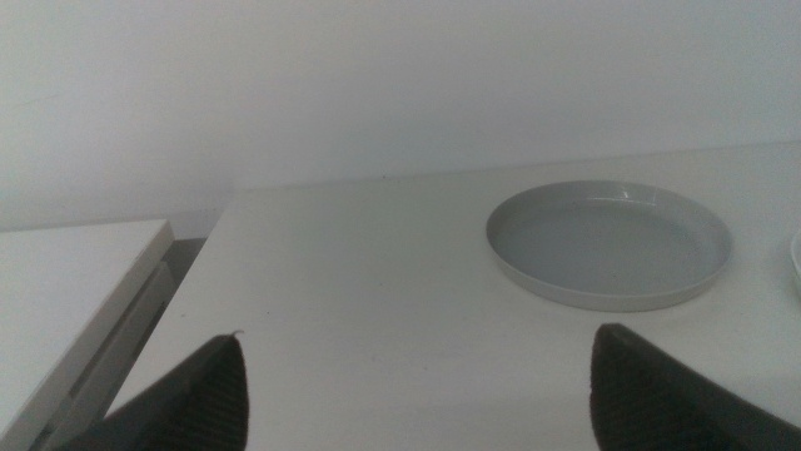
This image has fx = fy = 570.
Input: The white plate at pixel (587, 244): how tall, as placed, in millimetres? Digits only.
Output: 18
